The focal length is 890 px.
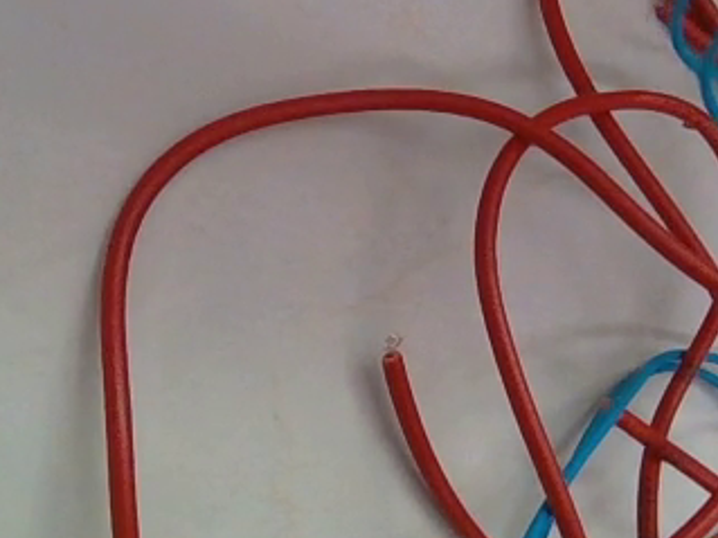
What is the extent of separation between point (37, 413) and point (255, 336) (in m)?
0.032

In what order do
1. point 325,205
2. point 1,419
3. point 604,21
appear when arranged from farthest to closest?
point 604,21
point 325,205
point 1,419

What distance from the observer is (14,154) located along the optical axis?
0.112 m

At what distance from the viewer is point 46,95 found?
11.5cm

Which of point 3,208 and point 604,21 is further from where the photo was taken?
point 604,21

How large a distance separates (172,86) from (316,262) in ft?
0.108

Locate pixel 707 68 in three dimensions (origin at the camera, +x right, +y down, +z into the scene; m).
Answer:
(0.069, -0.040, 0.180)

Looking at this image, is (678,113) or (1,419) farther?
(678,113)

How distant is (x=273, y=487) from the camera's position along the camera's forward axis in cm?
12.6

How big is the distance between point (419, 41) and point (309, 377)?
58mm

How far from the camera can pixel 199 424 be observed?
12.2cm

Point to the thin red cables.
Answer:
(115, 334)

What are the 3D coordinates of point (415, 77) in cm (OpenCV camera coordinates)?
(0.9, -3.1, 14.5)

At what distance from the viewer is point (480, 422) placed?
146mm

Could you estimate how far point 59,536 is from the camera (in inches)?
4.36

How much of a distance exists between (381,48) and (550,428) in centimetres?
7.0

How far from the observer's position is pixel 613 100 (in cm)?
15.5

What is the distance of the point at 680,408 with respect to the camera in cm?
17.0
